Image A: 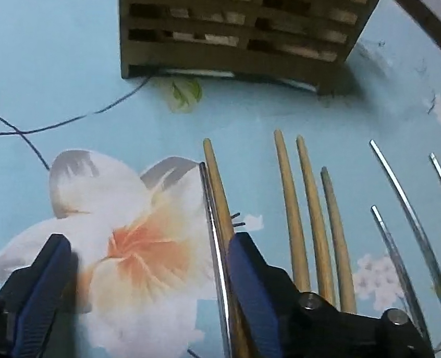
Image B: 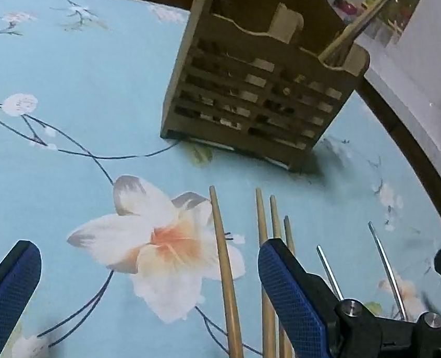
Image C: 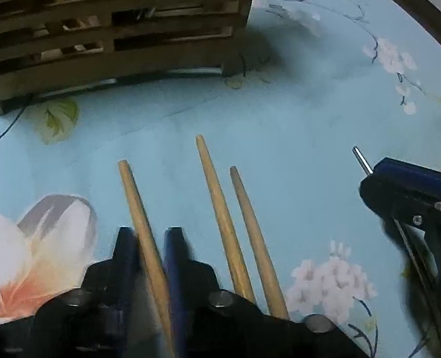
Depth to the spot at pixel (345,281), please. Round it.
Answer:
14cm
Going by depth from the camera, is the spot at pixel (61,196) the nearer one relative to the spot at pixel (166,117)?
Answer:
yes
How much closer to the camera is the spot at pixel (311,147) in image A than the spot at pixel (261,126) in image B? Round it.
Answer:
9cm
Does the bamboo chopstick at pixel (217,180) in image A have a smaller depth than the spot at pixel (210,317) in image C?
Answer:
no
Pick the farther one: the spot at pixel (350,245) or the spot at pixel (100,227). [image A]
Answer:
the spot at pixel (350,245)
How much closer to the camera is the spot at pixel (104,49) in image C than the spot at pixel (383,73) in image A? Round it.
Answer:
12cm
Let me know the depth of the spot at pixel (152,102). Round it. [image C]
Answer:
16cm
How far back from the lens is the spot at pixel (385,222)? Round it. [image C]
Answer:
16cm
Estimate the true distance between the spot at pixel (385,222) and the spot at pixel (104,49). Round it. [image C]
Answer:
17cm
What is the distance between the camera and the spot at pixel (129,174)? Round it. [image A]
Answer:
15cm
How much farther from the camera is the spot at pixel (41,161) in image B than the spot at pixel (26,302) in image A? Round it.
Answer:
13cm
